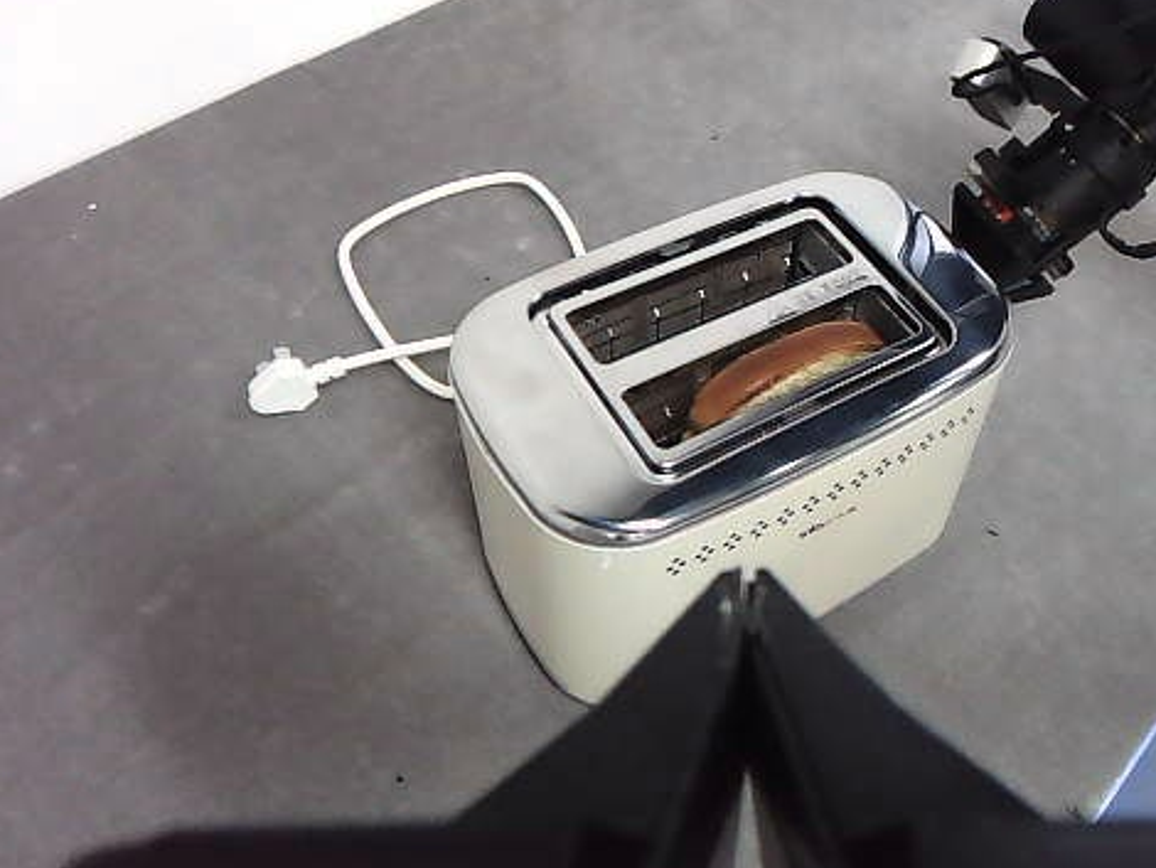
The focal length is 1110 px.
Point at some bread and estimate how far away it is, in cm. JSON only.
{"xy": [788, 365], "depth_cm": 48.2}
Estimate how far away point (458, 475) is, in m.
0.651
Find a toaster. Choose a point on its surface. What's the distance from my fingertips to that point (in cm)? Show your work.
Where the fingertips would meet: pixel (752, 648), depth: about 12.3 cm
Toaster: pixel (613, 500), depth: about 43.5 cm
Ahead = object depth - fingertip depth = 43.5 - 12.3 = 31.2 cm
Right of the fingertips: about -5.2 cm
Down from the fingertips: about 1.7 cm
Straight-line distance = sqrt(ahead^2 + right^2 + down^2) = sqrt(31.2^2 + (-5.2)^2 + 1.7^2) = 31.7 cm
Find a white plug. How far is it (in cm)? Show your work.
Pixel: (286, 384)
Edge pixels: (252, 381), (318, 381)
Apparent size = 318 - 252 = 66 px
Real size: about 3.7 cm
Distance = focal length * real size / apparent size = 1110 * 3.7 / 66 = 62.2 cm
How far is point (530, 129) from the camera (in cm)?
85.9
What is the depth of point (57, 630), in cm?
57.2
